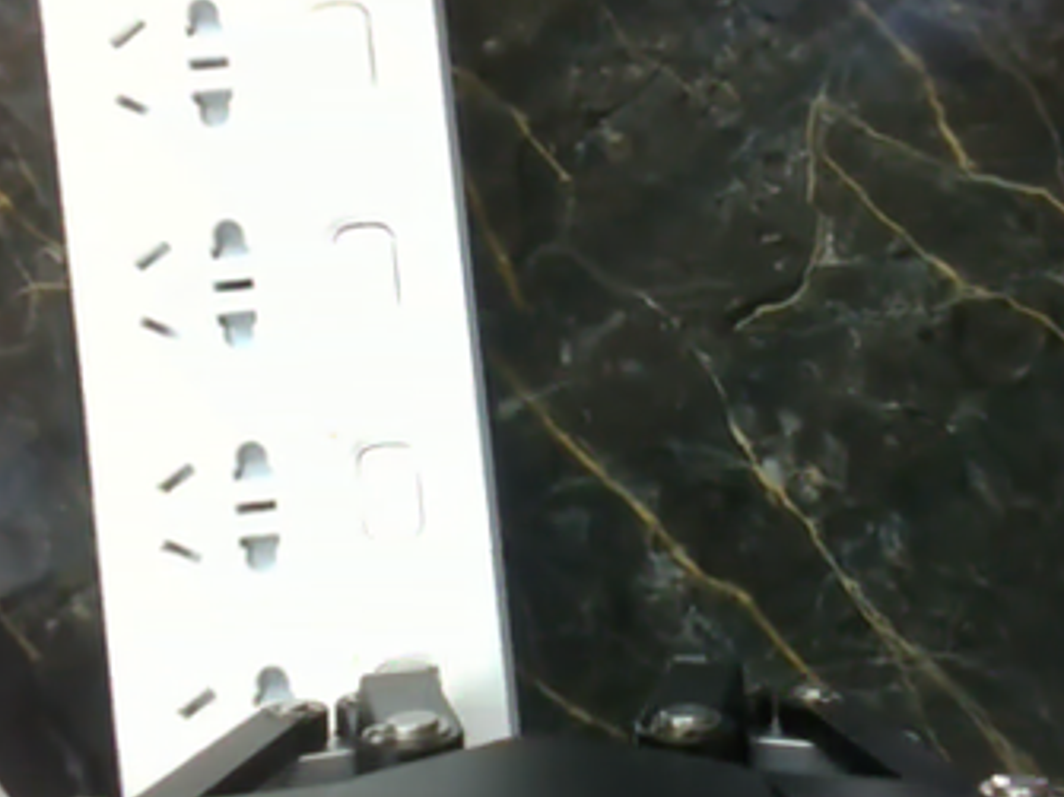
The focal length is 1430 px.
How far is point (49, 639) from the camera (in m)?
0.292
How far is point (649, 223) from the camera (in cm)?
29.3
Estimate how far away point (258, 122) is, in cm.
26.6
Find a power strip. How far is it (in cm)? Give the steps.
Location: (242, 23)
Opposite edges: (79, 347), (471, 307)
Size in pixels = sqrt((471 - 79)^2 + (347 - 307)^2) = 394 px
Physical size ≈ 7.2 cm
Depth = focal length * physical size / size in pixels = 1430 * 7.2 / 394 = 26.1 cm
